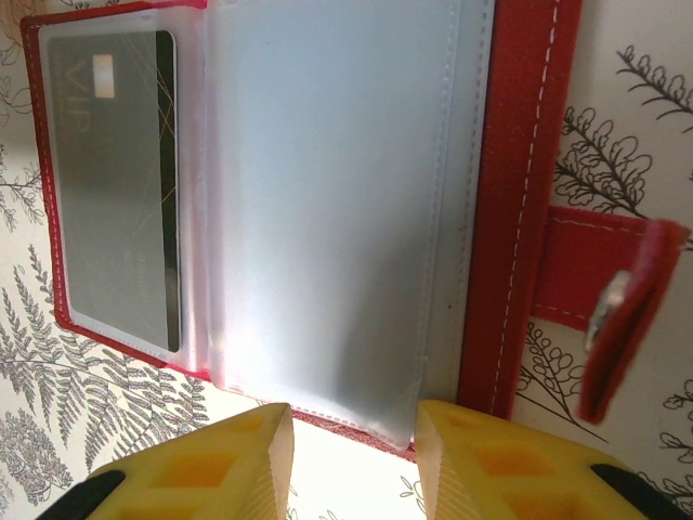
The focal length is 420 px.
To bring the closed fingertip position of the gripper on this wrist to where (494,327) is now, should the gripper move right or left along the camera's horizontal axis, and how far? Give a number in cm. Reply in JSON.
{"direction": "right", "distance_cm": 2.8}

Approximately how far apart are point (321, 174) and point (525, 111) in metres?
0.045

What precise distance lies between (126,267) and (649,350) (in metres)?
0.133

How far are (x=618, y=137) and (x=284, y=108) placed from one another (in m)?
0.068

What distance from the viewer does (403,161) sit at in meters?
0.088

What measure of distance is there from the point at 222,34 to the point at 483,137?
6.8cm

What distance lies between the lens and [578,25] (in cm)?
7.0

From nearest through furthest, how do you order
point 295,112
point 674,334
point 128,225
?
point 674,334 → point 295,112 → point 128,225

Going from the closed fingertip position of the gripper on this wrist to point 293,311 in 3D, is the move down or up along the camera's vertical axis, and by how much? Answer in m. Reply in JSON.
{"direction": "up", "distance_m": 0.022}

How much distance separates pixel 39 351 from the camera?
0.184m

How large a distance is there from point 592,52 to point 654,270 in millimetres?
38

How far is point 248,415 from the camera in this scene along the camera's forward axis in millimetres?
83

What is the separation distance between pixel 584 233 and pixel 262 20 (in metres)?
0.083

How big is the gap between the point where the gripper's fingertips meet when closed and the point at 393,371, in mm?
14

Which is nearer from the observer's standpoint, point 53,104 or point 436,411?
point 436,411

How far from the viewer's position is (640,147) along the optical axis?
0.228 feet

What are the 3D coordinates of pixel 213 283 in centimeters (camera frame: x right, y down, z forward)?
(-3.8, 0.7, 11.9)

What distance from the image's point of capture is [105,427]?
170mm

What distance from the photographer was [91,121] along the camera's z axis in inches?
4.79

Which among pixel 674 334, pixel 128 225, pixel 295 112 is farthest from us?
pixel 128 225

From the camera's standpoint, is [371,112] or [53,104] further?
[53,104]

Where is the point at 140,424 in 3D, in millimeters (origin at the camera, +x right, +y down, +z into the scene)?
(-79, 62, 157)

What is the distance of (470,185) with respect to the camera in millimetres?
83

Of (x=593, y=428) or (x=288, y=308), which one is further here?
(x=288, y=308)

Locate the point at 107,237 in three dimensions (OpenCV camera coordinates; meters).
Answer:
(-0.074, -0.007, 0.129)

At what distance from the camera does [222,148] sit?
0.355ft

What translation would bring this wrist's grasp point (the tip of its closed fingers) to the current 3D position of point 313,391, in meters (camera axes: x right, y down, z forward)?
(-0.011, -0.001, 0.017)
